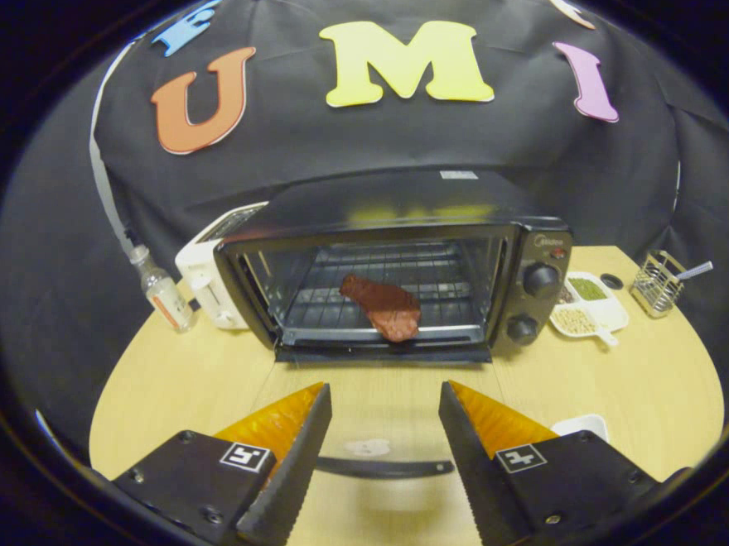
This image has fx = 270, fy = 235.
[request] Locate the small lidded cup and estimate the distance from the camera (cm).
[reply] not visible
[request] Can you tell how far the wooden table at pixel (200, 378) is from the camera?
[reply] 31.1 cm
